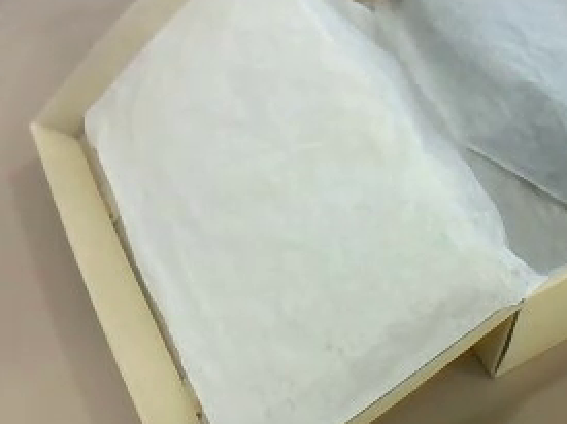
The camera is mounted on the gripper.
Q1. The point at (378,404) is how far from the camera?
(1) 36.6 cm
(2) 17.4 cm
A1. (1)

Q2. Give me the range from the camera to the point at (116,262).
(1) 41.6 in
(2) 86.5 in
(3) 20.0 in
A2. (3)

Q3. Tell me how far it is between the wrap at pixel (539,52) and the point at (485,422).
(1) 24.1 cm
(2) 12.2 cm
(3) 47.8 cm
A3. (1)

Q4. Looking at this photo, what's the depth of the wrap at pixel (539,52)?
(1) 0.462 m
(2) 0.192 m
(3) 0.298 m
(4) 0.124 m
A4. (1)

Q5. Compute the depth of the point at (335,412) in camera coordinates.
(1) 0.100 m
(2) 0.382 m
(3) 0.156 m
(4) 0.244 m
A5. (2)

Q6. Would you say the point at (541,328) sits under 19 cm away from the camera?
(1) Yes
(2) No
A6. (2)

